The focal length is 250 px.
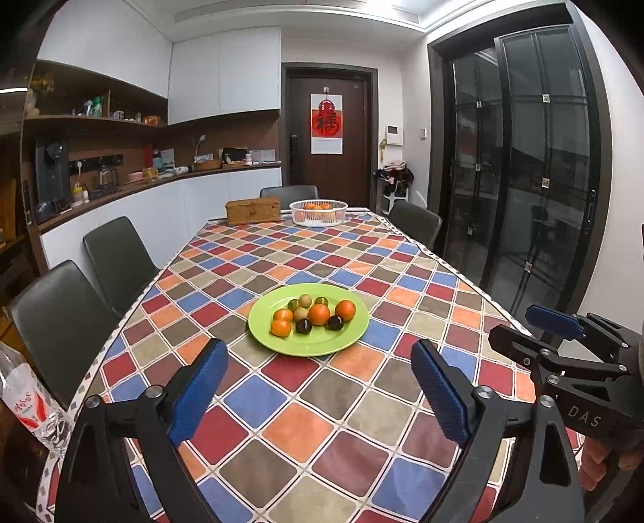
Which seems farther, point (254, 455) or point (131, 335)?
point (131, 335)

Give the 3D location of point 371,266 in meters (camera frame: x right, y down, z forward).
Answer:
(0.143, -0.021, 0.674)

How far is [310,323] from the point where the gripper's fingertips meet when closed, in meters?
0.292

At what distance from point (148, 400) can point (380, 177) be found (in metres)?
2.506

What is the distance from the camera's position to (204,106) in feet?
5.100

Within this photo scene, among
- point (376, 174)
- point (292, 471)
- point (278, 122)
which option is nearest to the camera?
point (292, 471)

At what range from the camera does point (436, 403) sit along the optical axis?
0.083 meters

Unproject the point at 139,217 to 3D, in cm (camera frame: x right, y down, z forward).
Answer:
(-107.4, -33.8, 116.9)

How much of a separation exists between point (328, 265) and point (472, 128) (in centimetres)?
168.5

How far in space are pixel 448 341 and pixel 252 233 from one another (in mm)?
810

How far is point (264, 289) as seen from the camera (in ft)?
1.846

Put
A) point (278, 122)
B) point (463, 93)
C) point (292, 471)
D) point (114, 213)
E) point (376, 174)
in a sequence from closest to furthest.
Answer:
point (292, 471)
point (114, 213)
point (463, 93)
point (278, 122)
point (376, 174)

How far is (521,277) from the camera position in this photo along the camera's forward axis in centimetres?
113.0

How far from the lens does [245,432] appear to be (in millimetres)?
250

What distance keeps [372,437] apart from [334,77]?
2.826 meters

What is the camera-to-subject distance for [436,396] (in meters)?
0.084

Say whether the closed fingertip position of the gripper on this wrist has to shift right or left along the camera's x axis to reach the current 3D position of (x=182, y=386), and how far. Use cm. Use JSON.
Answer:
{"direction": "left", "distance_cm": 5.2}

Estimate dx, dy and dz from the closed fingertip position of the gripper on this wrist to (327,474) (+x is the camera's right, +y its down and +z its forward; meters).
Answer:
(0.008, 0.183, 0.073)

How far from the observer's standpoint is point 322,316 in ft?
1.401

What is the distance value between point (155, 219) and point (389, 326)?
1610 mm

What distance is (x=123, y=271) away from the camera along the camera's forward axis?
868mm

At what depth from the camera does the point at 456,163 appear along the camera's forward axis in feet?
5.456

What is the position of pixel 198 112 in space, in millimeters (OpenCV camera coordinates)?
(-1010, -1347, 1566)

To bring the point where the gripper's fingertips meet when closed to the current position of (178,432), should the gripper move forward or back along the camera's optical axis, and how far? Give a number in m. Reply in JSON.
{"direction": "back", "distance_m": 0.068}

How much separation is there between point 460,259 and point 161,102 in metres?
2.888

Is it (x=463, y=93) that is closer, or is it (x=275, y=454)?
(x=275, y=454)

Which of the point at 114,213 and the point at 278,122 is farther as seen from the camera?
the point at 278,122
